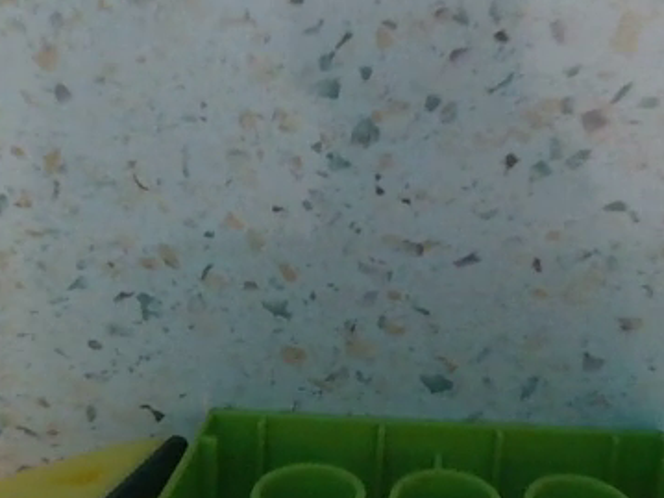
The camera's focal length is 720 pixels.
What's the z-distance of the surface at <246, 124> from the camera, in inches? Approximately 3.6 inches
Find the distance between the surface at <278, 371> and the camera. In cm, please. Approximately 10.0 centimetres
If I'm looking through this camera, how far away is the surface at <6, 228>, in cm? Approximately 9.8 centimetres
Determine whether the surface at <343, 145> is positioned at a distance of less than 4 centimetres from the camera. No
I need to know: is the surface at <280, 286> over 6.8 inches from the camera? No
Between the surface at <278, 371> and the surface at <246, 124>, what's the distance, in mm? Approximately 33 millimetres
